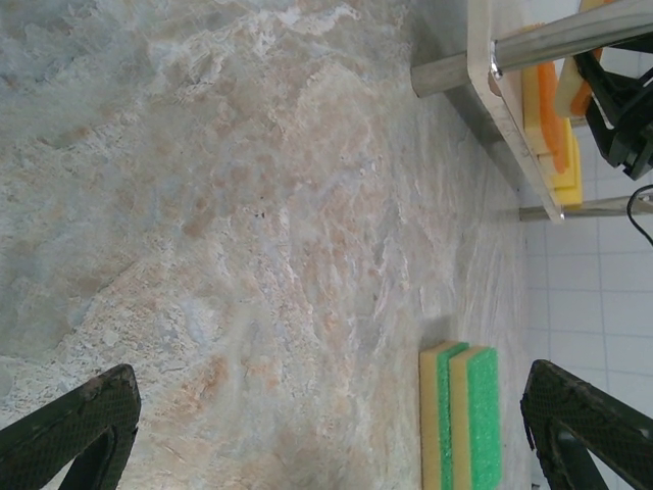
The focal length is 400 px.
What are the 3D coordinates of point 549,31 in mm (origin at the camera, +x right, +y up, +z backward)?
(155, 150, -274)

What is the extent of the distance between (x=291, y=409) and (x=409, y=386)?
138 mm

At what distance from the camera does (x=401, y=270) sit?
302 millimetres

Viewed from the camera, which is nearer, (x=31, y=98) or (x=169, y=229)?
(x=31, y=98)

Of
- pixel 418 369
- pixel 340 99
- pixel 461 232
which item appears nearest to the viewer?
pixel 340 99

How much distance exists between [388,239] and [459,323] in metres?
0.17

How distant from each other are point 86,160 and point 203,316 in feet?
0.23

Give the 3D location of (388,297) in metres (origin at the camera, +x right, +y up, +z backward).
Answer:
(0.044, -0.036, -0.283)

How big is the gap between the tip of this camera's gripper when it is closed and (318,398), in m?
0.13

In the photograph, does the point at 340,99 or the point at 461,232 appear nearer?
the point at 340,99

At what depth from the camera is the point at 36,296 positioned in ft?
0.36

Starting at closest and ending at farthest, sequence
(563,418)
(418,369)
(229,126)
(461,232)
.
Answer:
(563,418) → (229,126) → (418,369) → (461,232)

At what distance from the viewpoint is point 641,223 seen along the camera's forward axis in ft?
2.29

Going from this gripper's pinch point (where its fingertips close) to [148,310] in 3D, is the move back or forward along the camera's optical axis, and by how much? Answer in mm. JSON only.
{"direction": "forward", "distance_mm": 43}

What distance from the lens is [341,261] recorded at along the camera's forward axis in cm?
23.7

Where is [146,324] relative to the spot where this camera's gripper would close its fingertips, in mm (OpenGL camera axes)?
(-63, 6, -42)

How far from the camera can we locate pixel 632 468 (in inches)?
2.48

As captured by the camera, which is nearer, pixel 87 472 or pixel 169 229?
pixel 87 472

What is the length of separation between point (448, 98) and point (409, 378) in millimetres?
282

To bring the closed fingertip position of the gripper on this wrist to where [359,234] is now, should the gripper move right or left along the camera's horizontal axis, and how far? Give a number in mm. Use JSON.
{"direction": "right", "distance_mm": 20}

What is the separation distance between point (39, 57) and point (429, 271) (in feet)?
0.98

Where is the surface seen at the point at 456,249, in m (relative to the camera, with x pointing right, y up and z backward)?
(0.134, -0.003, -0.410)

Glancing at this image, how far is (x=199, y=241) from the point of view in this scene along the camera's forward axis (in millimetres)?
157

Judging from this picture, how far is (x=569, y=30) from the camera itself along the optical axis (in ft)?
0.88

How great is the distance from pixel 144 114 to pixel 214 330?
8.5cm

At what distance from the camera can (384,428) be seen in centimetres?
26.8

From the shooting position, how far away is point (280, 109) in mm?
199
